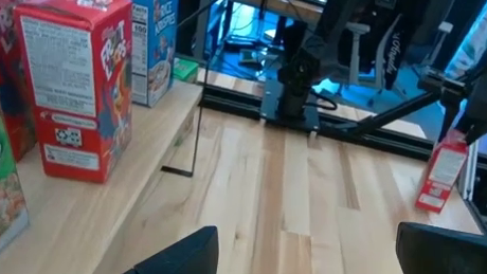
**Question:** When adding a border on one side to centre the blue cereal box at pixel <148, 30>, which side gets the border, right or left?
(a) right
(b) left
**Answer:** (b) left

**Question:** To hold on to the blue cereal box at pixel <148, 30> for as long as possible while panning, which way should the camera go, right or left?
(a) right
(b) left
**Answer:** (b) left

